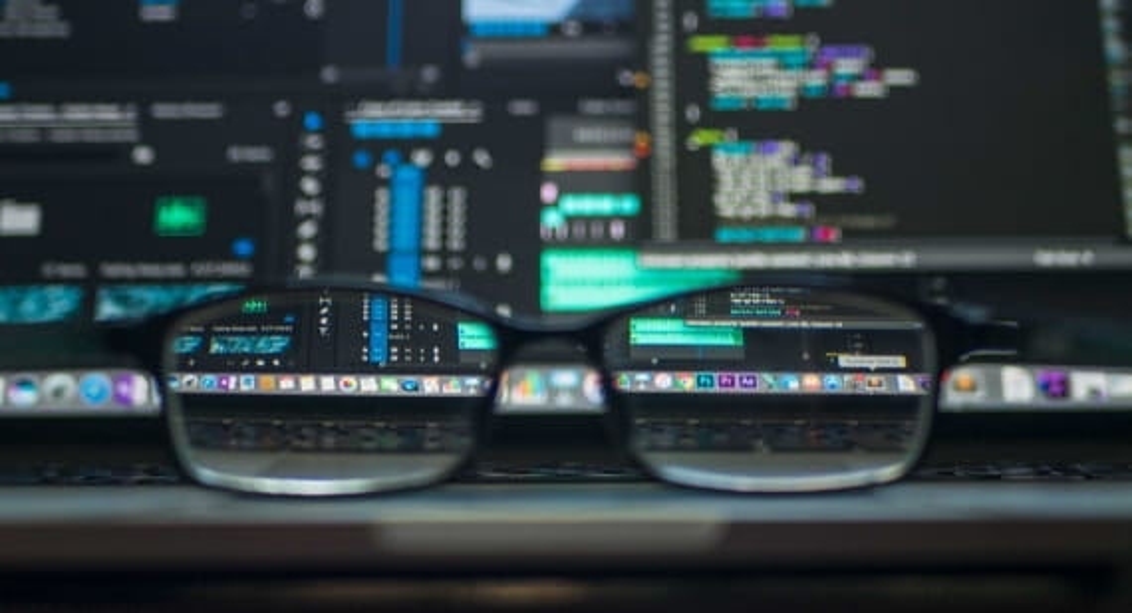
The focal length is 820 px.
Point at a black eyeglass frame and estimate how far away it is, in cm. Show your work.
Pixel: (527, 336)
Edges: (122, 348), (962, 354)
Span in pixels = √((962 − 122)² + (354 − 348)²) = 840 px
Physical span ≈ 13.1 cm
Depth = focal length × physical span ÷ span in pixels = 820 × 13.1 ÷ 840 = 12.8 cm
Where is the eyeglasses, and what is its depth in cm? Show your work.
Pixel: (453, 364)
Edges: (167, 387), (930, 387)
Span in pixels = 930 − 167 = 763 px
Physical span ≈ 12.2 cm
Depth = focal length × physical span ÷ span in pixels = 820 × 12.2 ÷ 763 = 13.1 cm
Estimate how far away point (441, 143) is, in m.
0.17
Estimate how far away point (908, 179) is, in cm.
16.4
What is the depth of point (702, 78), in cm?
16.8
